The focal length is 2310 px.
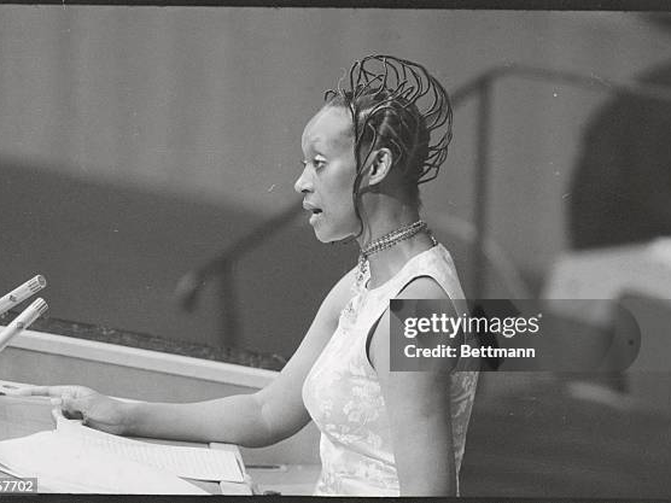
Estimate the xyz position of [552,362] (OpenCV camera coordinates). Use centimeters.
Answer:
(60, 31, 639)

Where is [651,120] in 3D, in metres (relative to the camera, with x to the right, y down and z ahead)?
(0.88, -0.37, 6.47)

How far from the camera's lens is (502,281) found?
253 inches

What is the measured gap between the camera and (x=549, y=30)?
21.0 feet

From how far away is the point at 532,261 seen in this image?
21.1 feet

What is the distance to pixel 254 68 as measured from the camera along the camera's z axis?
649 cm

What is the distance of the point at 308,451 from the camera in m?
6.07

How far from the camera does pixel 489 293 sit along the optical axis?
6377 millimetres

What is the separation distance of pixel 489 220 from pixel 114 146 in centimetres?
108

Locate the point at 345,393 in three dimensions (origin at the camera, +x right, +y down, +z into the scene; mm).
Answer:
(25, 341, 5531)

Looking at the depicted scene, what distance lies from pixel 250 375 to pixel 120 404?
1.79 ft

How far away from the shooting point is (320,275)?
21.0ft

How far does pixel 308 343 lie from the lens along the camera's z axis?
626 centimetres

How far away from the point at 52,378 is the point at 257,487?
0.67 metres

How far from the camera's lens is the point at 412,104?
20.2 ft

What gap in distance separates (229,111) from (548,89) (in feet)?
2.93

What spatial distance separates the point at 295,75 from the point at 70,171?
0.69 metres

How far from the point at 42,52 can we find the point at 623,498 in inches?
81.2
